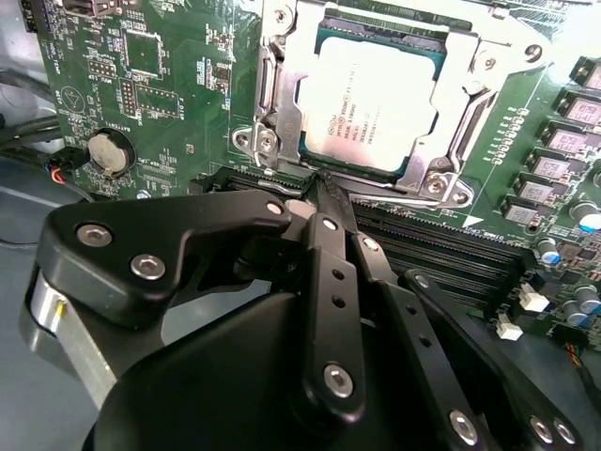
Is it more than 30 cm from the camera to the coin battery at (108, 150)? Nope
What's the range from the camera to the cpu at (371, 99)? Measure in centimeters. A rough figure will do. About 13 cm from the camera.
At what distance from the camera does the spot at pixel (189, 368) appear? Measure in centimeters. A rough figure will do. About 6 cm from the camera.
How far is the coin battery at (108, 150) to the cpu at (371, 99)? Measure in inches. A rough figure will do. Approximately 5 in.
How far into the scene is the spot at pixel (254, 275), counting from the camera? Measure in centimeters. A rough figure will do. The camera is 11 cm from the spot at pixel (254, 275).
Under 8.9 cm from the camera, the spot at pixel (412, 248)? Nope
